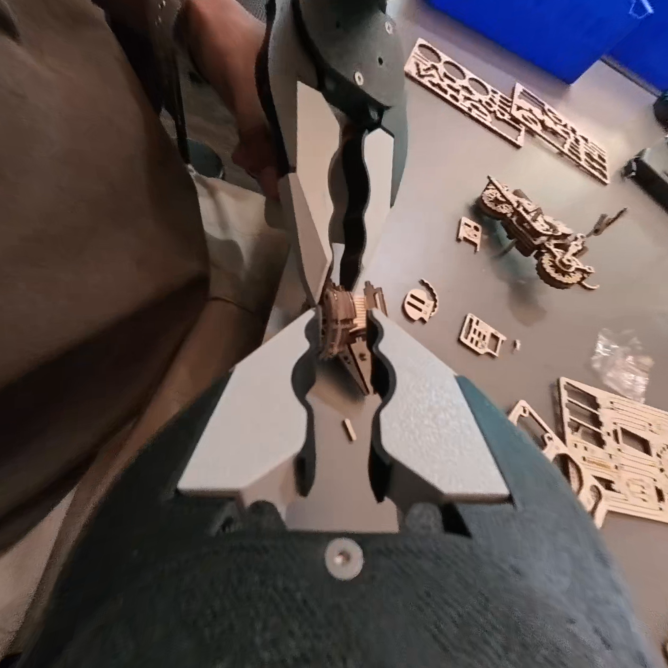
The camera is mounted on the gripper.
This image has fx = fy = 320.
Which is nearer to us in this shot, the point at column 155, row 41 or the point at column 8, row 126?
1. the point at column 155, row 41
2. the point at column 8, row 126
2
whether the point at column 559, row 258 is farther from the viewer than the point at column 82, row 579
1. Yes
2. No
1
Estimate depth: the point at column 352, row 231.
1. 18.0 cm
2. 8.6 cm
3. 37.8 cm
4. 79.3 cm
1
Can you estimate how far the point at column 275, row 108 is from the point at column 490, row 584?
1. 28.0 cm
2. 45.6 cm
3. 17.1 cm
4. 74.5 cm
3
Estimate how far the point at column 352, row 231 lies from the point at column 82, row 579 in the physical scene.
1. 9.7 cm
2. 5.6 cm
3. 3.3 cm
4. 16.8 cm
4
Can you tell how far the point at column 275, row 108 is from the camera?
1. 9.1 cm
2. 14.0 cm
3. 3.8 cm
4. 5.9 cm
2
